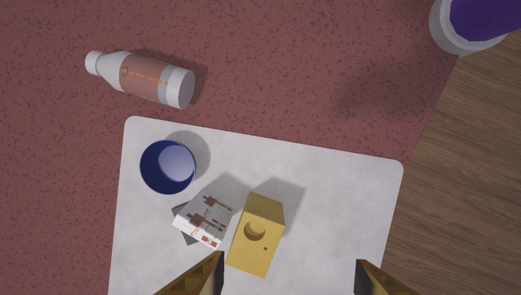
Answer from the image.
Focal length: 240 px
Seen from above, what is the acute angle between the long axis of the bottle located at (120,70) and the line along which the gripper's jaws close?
15°
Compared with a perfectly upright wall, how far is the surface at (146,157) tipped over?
12°
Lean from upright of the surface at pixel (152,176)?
19°
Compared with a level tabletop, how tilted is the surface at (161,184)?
70°
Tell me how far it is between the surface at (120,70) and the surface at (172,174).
146mm
